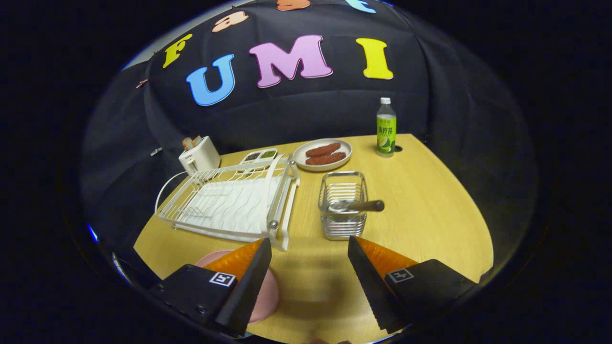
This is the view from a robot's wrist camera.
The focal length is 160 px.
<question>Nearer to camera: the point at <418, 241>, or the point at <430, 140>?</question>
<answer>the point at <418, 241></answer>
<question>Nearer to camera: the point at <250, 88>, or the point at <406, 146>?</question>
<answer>the point at <406, 146></answer>
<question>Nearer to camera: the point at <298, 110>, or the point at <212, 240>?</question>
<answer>the point at <212, 240></answer>
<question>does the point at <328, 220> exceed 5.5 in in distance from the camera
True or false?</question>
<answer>true</answer>
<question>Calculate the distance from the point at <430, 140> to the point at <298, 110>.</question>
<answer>30.3 in</answer>
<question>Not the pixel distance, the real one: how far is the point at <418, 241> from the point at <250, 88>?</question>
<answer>33.5 in</answer>
